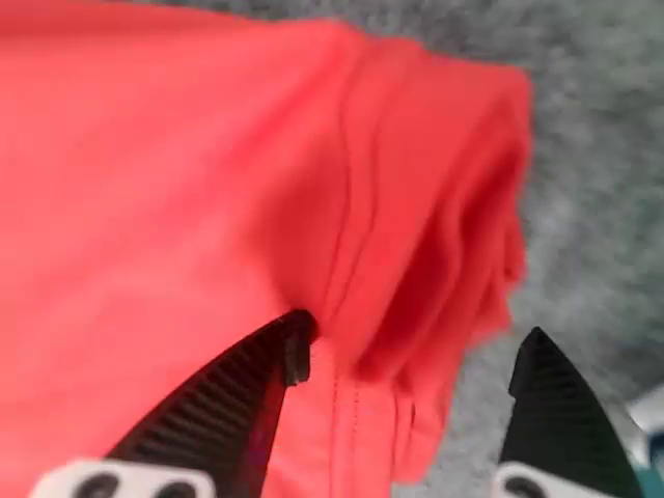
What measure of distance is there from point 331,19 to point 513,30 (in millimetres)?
35

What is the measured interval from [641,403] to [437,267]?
0.09 meters

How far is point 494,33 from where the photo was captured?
0.09 meters

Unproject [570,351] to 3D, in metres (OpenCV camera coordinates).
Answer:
(0.068, 0.030, 0.141)

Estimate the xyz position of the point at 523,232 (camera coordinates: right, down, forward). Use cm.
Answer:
(4.4, -0.4, 11.5)

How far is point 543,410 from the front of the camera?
0.297ft

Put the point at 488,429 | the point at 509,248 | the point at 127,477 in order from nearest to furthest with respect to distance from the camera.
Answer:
the point at 127,477, the point at 509,248, the point at 488,429

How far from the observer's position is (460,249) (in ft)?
0.38

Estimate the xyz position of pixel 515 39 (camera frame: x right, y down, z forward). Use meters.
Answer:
(0.034, -0.041, 0.092)

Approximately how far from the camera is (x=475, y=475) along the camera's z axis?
0.607 feet

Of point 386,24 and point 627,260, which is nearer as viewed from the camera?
point 386,24

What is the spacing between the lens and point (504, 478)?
0.07m

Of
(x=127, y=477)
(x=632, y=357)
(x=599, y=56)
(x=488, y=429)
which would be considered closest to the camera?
(x=127, y=477)

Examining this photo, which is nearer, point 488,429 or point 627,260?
point 627,260

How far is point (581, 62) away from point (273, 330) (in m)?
0.09

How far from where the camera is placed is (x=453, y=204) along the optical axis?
0.356ft

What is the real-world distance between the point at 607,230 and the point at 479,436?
0.09 m

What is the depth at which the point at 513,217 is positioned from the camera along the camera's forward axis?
0.362 ft

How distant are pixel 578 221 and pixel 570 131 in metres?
0.02

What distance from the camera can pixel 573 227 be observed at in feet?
0.38

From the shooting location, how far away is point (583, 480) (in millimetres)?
75

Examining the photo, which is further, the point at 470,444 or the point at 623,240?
the point at 470,444
